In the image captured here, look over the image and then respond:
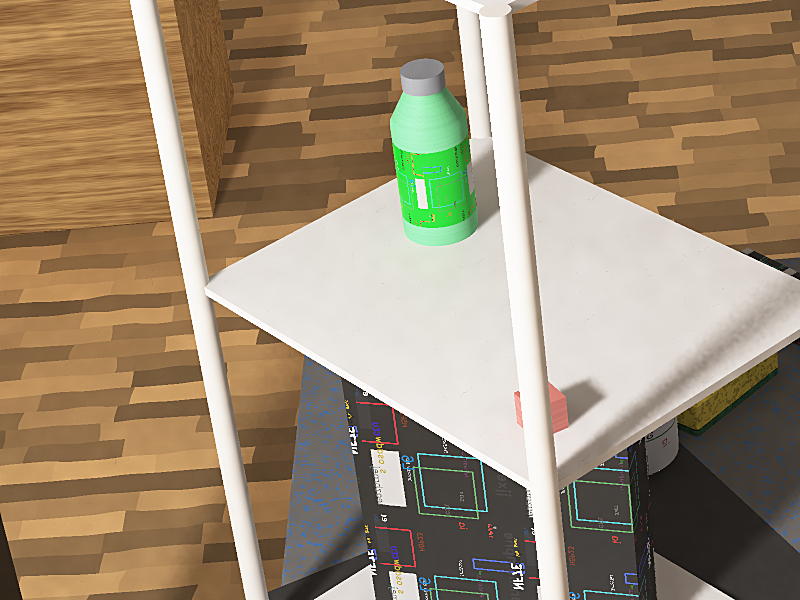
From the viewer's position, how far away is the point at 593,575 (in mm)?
1769

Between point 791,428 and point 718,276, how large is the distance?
1.394 ft

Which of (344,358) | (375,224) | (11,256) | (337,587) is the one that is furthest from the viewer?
(11,256)

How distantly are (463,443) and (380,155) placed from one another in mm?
2331

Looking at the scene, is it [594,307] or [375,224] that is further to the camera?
[375,224]

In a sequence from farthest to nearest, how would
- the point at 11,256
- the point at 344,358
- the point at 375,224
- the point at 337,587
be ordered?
1. the point at 11,256
2. the point at 337,587
3. the point at 375,224
4. the point at 344,358

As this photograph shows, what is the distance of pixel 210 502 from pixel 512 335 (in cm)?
156.5

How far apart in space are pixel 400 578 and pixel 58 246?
1.956m

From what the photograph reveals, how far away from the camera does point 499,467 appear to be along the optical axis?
1479 mm

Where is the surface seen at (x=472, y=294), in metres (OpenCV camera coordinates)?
(0.049, -0.004, 1.638)

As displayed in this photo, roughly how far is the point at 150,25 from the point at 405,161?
0.207m

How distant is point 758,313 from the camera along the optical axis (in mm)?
1580

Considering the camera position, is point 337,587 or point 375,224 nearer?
point 375,224

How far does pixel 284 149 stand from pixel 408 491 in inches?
83.83

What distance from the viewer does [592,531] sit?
1746mm

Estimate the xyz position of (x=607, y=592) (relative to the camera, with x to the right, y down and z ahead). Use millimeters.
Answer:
(152, 214, 1774)

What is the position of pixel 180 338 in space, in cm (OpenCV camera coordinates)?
(-31.1, 5.4, 343.5)

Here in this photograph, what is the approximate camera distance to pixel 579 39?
4061 millimetres

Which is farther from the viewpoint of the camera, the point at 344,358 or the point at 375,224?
the point at 375,224

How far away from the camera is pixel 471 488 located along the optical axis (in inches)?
69.10

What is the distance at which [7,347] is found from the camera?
11.375ft

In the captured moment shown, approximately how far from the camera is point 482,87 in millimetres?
1794

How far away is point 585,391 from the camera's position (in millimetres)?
1530
